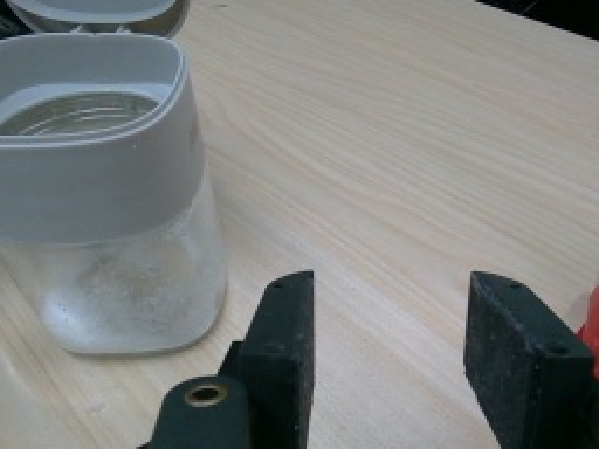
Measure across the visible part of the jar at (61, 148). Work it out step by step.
True size ≈ 12.1 cm
Endpoints: (39, 32), (101, 354)
Size in the image = √((101 - 39)² + (354 - 32)²) = 328 px
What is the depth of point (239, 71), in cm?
39.9
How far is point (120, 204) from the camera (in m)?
0.15
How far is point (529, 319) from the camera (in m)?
0.08
